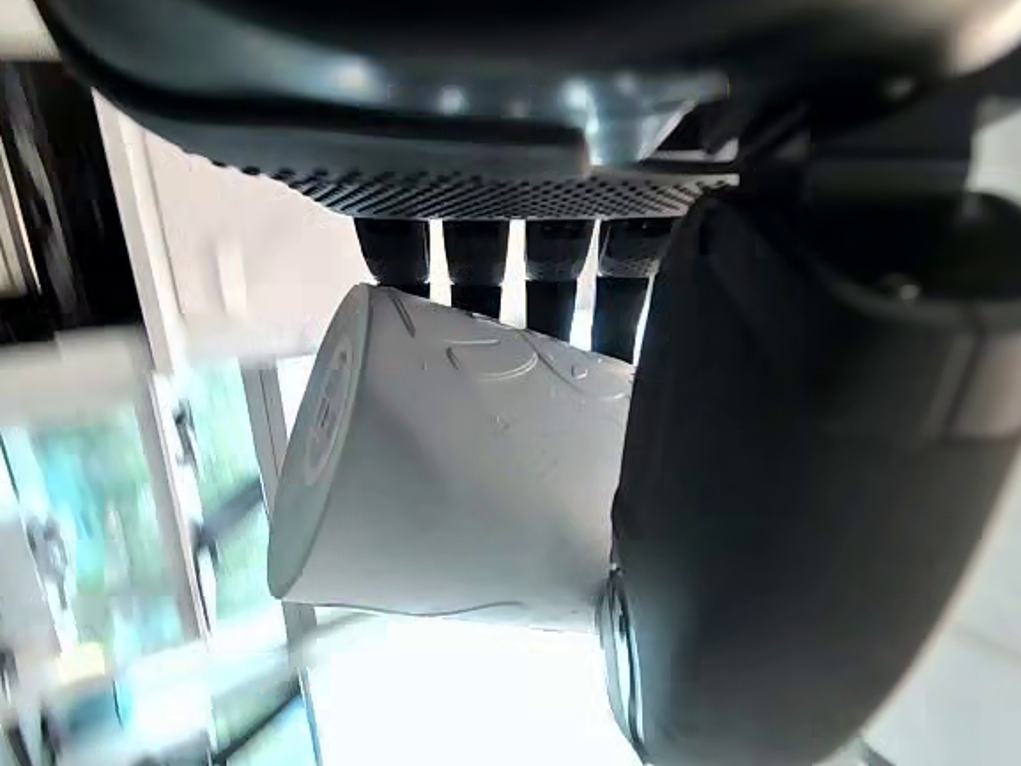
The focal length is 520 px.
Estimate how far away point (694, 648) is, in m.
0.061
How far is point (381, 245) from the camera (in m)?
0.115
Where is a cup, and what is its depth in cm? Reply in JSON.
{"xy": [437, 466], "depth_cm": 8.5}
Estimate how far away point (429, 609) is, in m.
0.090
